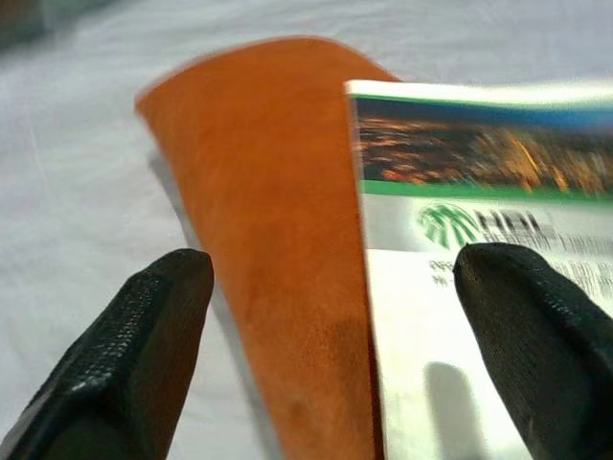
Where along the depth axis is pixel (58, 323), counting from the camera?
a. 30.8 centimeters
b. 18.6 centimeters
a. 30.8 centimeters
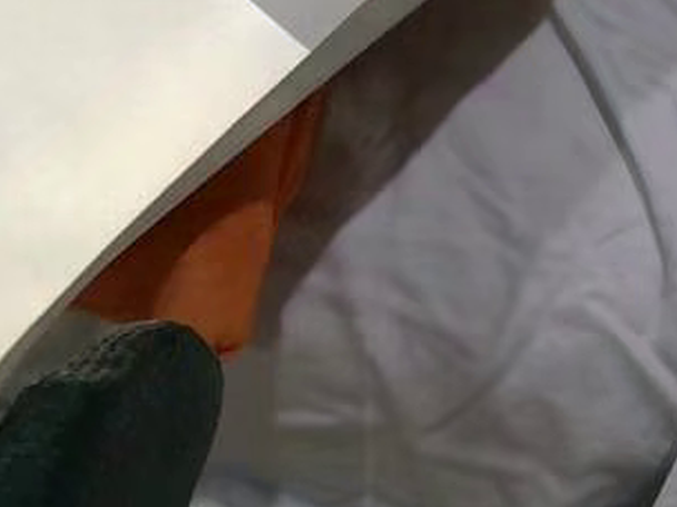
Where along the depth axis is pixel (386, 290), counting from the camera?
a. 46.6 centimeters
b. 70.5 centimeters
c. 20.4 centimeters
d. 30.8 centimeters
d. 30.8 centimeters
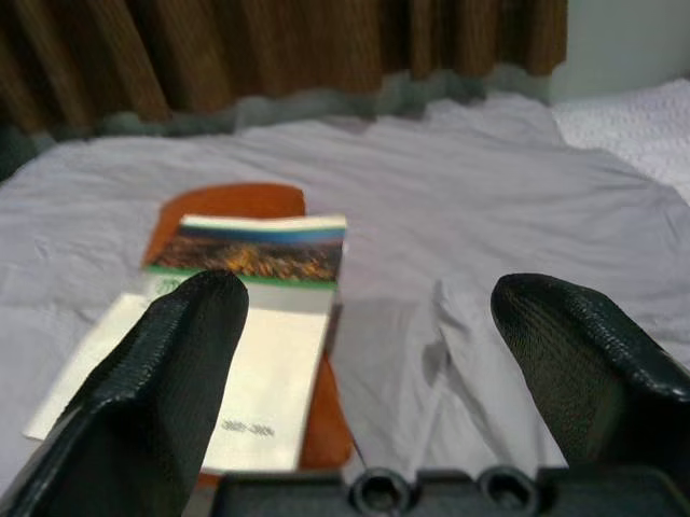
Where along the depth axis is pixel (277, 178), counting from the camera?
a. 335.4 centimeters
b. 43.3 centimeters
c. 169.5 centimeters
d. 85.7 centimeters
d. 85.7 centimeters
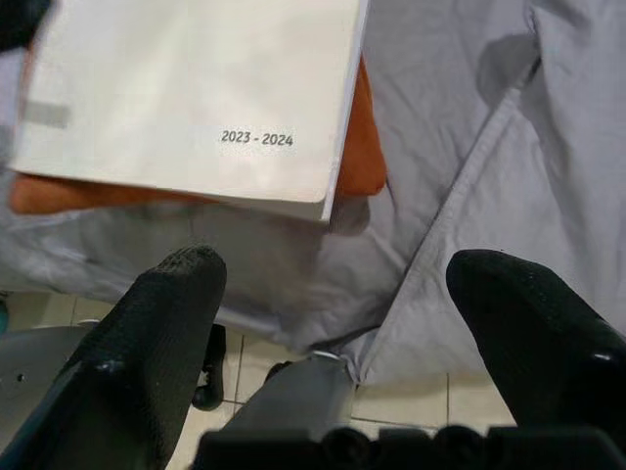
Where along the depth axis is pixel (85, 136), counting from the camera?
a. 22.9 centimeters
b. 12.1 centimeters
a. 22.9 centimeters
